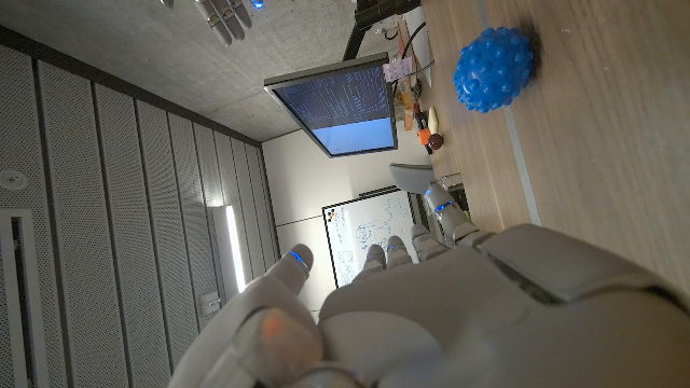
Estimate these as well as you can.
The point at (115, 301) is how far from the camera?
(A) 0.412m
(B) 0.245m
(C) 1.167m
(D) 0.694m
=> (C)
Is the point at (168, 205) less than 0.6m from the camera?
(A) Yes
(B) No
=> (B)
